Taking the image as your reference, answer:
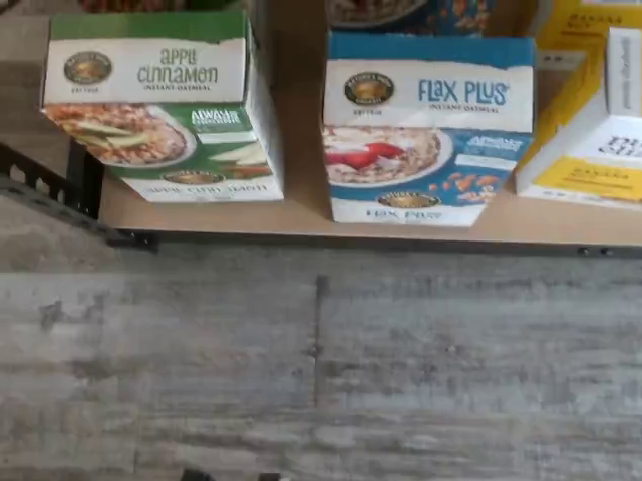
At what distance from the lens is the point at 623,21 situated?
474 millimetres

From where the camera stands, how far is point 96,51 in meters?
0.37

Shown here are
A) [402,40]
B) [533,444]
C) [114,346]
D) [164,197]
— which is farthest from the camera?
[114,346]

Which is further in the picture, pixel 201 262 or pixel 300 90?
pixel 201 262

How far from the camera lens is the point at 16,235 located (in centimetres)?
65.6

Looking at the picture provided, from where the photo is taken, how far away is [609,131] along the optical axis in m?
0.38

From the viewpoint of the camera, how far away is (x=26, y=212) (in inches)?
25.96

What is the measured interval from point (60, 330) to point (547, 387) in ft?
1.63

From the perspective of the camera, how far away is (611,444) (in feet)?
1.92

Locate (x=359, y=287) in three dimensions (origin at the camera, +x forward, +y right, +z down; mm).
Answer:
(623, 31, 37)

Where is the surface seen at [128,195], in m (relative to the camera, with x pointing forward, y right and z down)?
(0.568, -0.188, -0.052)

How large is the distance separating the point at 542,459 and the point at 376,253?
25.6 centimetres

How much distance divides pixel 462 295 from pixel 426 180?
217 millimetres

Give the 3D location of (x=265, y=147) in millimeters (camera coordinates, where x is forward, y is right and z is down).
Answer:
(437, -46, -75)

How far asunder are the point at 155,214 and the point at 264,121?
18.2 centimetres

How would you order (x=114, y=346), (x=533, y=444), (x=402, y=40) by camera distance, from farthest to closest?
(x=114, y=346)
(x=533, y=444)
(x=402, y=40)

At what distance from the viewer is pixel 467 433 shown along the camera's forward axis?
23.36 inches

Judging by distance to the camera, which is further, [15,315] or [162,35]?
[15,315]

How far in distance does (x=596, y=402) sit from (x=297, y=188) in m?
0.36

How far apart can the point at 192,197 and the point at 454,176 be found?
0.793 ft

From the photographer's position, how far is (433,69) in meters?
0.36

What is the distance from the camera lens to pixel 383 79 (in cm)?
35.9
